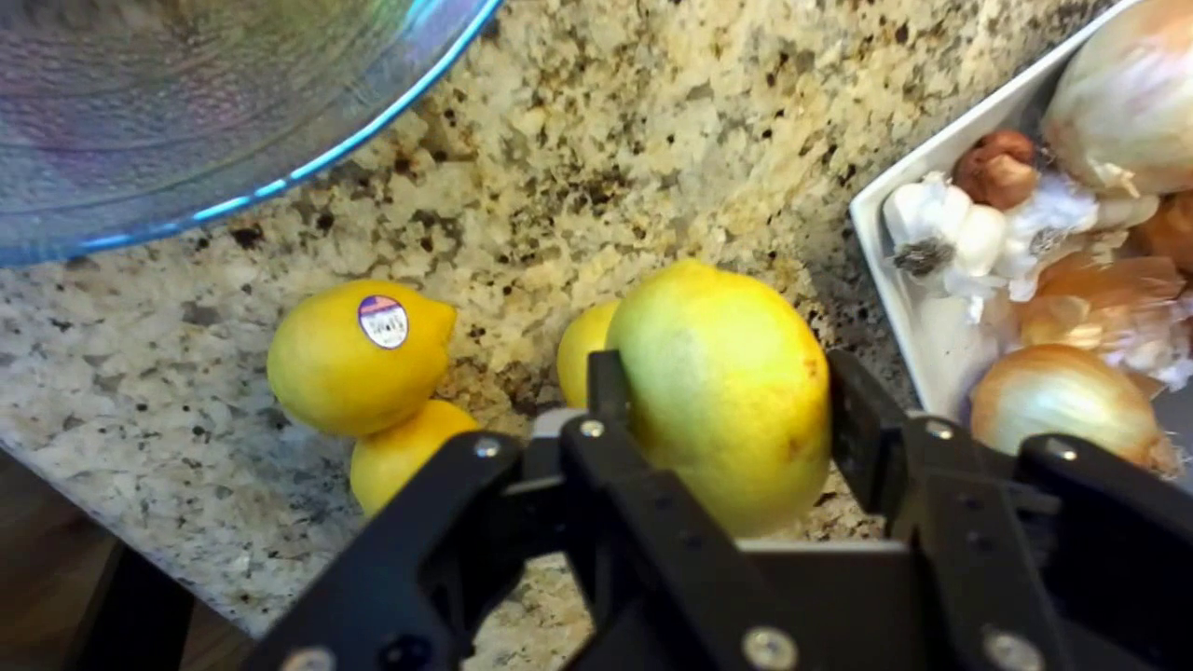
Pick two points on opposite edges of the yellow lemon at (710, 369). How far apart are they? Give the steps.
Physical size: about 6.8 cm
Opposite edges: (644, 281), (813, 506)
Size in the image = sqrt((813 - 644)^2 + (506 - 281)^2) = 281 px
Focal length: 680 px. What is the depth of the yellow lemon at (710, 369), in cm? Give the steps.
Distance from the camera = focal length * physical size / size in the image = 680 * 6.8 / 281 = 16.5 cm
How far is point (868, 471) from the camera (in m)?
0.139
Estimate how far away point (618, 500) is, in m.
0.096
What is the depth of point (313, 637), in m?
0.077
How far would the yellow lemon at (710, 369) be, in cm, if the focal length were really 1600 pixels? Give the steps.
Distance from the camera = focal length * physical size / size in the image = 1600 * 6.8 / 281 = 38.7 cm
